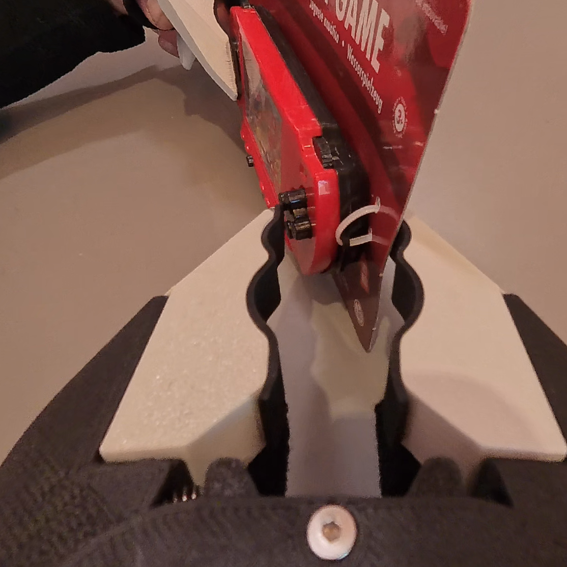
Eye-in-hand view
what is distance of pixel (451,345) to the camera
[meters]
0.078
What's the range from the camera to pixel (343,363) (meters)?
0.185
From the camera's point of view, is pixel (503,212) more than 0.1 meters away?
Yes
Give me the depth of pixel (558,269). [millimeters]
170
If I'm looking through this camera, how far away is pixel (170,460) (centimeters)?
6.6
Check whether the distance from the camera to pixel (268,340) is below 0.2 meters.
Yes
